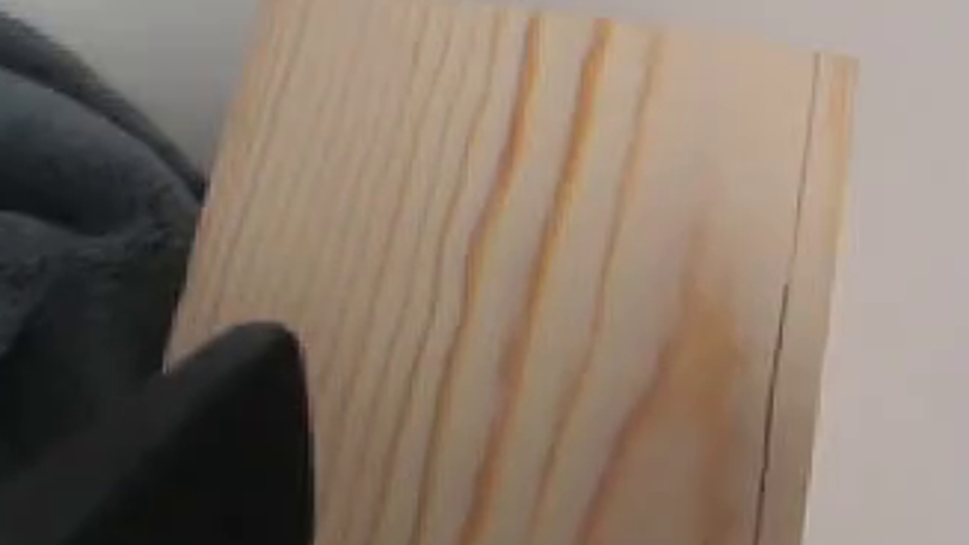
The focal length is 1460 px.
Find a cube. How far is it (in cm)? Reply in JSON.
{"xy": [525, 333], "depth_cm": 16.5}
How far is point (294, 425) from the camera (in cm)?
11.6
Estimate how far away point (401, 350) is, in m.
0.17
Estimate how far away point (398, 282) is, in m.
0.17
